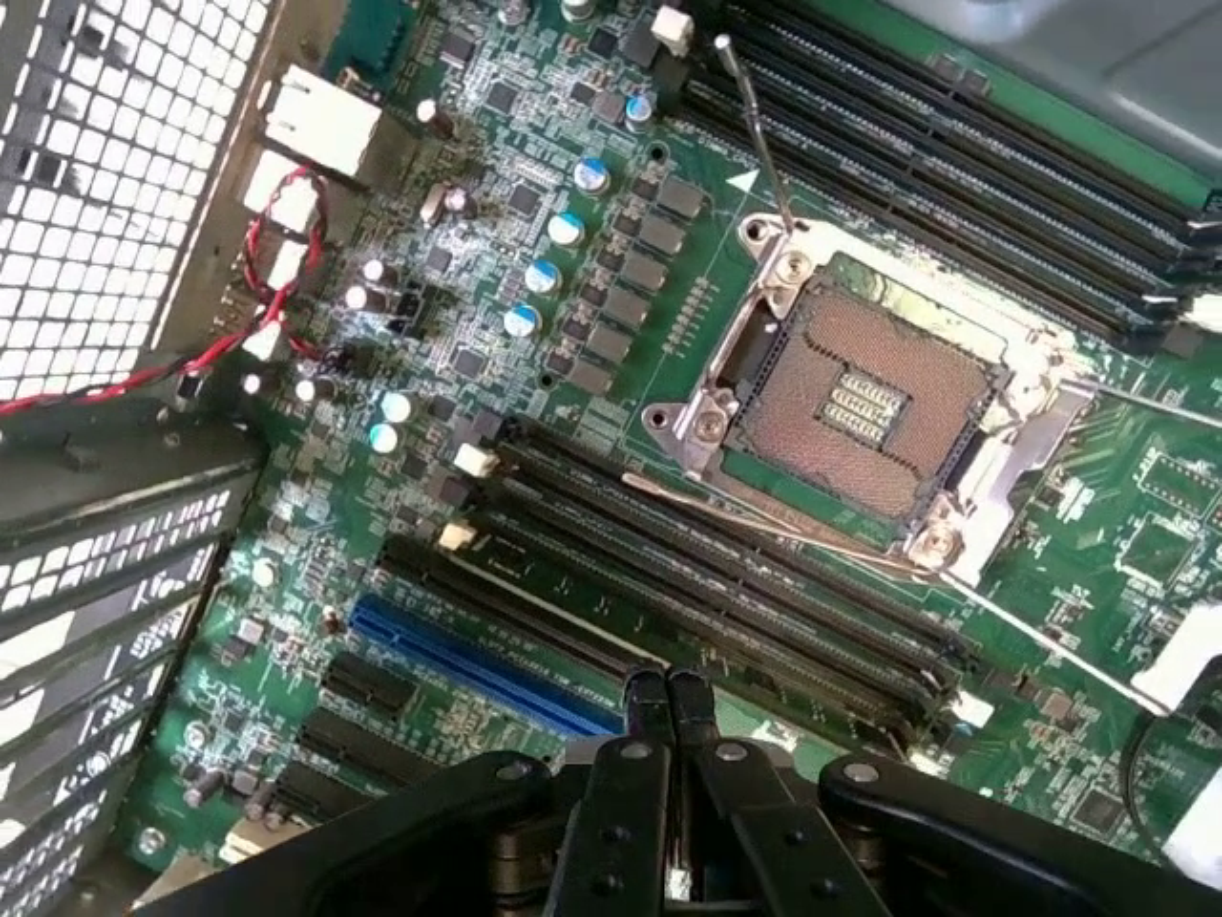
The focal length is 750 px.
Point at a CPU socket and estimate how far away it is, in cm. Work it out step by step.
Pixel: (869, 402)
Edges: (804, 530), (936, 265)
Span in the image = sqrt((936 - 804)^2 + (530 - 265)^2) = 296 px
True span ≈ 7.8 cm
Distance = focal length * true span / span in the image = 750 * 7.8 / 296 = 19.8 cm
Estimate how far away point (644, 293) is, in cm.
20.1
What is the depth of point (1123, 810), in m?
0.22
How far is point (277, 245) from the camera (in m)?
0.19
